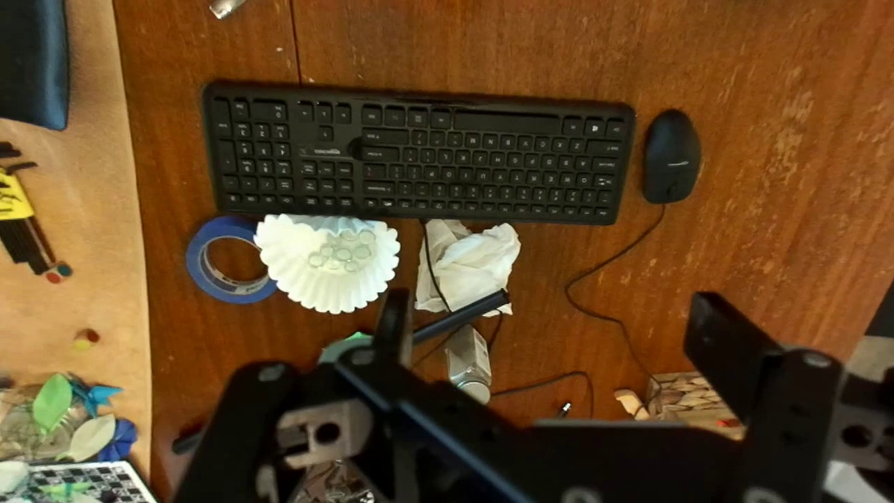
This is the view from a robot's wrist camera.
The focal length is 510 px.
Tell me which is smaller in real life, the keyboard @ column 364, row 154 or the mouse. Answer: mouse
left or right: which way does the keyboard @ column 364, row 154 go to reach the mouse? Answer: right
